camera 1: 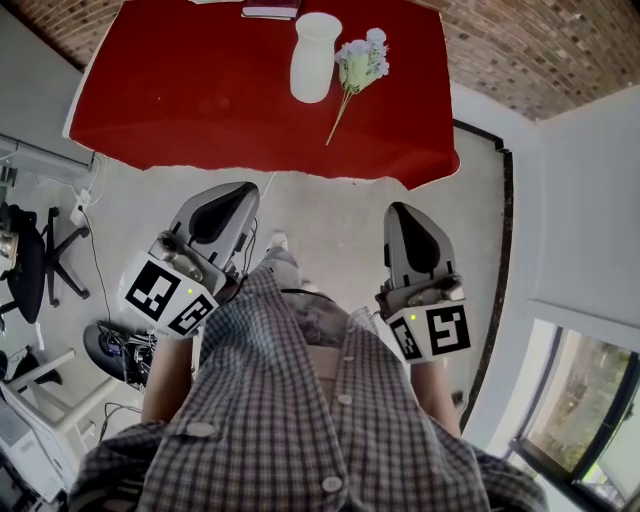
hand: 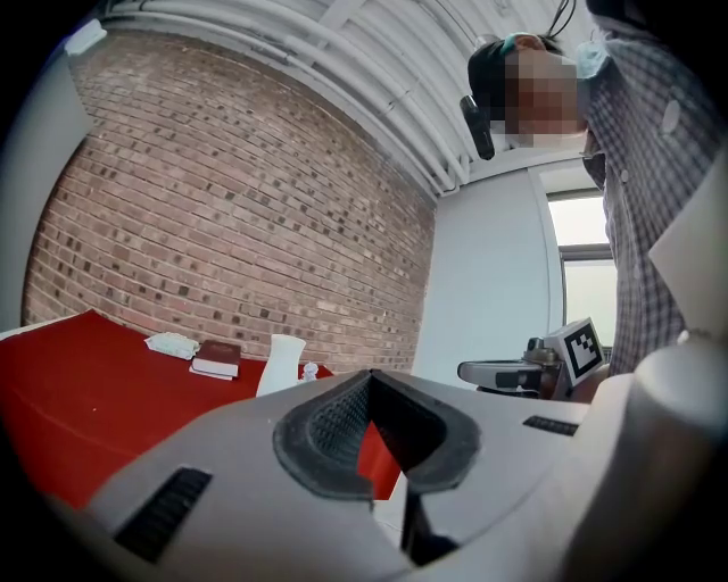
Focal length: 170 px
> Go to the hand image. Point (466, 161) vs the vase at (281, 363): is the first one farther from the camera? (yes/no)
yes
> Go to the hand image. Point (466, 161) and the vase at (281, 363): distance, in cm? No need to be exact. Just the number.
220
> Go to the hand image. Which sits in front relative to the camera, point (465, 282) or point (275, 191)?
point (275, 191)
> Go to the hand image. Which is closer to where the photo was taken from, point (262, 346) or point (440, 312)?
point (262, 346)
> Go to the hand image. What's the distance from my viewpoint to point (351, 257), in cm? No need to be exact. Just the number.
106
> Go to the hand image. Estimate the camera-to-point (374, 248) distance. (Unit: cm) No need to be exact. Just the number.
119
